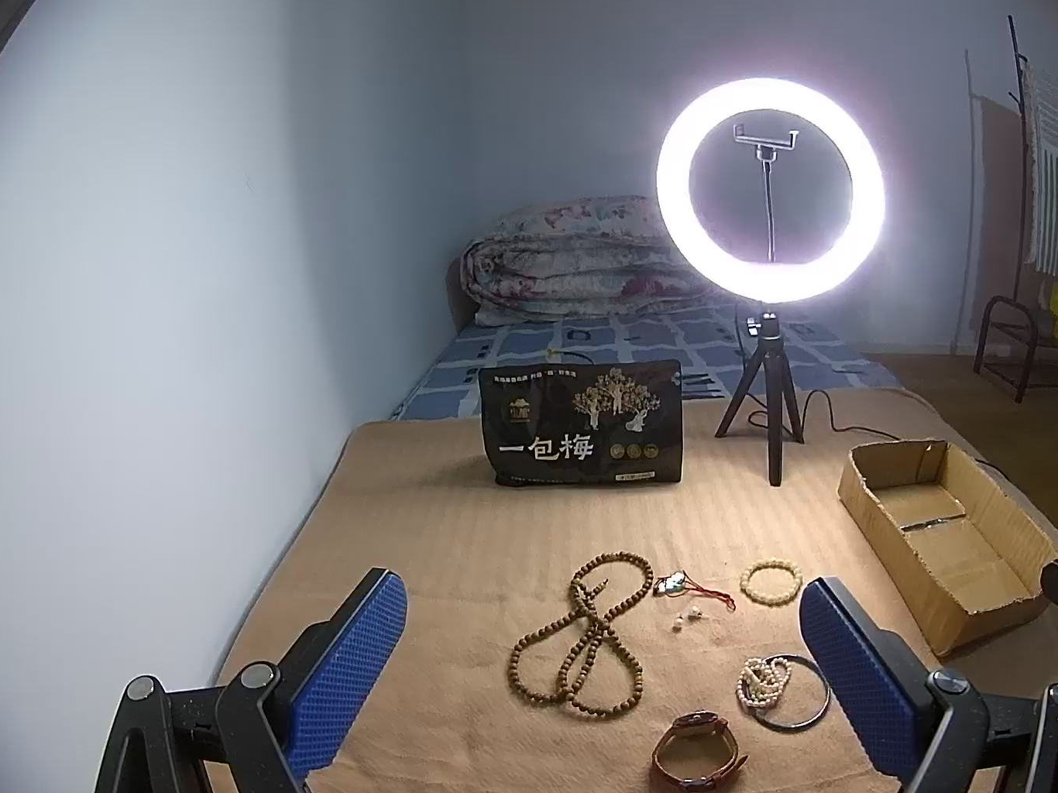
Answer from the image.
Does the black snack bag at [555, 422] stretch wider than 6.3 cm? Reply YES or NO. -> YES.
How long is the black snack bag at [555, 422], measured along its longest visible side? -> I'd guess 23.5 cm.
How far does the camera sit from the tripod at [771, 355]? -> 55.0 cm.
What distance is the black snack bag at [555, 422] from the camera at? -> Estimated at 56.1 cm.
